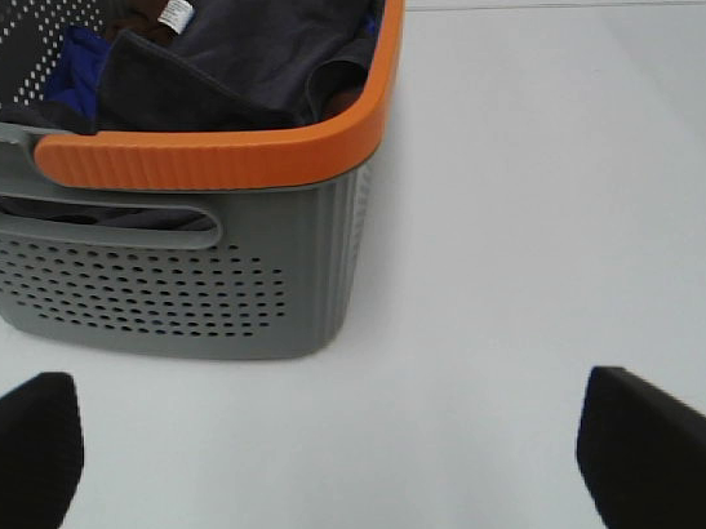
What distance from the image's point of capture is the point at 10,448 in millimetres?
95

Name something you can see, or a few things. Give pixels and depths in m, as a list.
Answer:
- towel (244, 57): 0.508 m
- blue cloth (79, 63): 0.486 m
- small white tag (176, 14): 0.516 m

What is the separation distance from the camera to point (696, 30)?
2.286ft

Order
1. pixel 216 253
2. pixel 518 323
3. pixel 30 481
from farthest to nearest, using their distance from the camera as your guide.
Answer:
pixel 518 323 → pixel 216 253 → pixel 30 481

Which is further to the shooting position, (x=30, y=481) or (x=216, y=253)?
(x=216, y=253)

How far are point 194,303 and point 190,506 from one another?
4.31 inches

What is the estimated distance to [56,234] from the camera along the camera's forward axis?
30.0 centimetres

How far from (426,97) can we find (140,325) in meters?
0.36

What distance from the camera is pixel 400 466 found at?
36.8cm

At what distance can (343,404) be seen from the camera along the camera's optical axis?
39.1cm

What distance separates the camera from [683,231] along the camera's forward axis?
0.50 meters

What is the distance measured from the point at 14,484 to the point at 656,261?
47.0 centimetres

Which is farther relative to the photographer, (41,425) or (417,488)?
(417,488)

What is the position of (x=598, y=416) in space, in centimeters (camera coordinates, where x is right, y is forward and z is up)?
(4.4, 11.7, -2.7)

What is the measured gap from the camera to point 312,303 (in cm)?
36.2

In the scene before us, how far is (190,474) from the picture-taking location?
359 mm

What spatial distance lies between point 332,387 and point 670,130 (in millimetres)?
398

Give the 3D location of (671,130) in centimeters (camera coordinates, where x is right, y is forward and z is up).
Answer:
(28.3, 58.0, 11.9)
